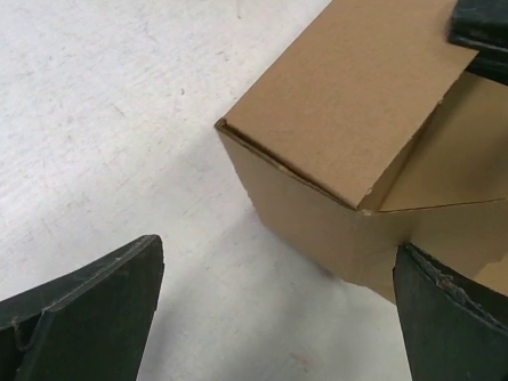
Input: Does the plain brown cardboard paper box at x=365, y=146 appear on the left or right relative to the tool tip?
Output: right
Input: Compute the distance along the gripper's forward axis from the finger tips to the plain brown cardboard paper box at x=365, y=146. Use cm. Number only.
Output: 0.8
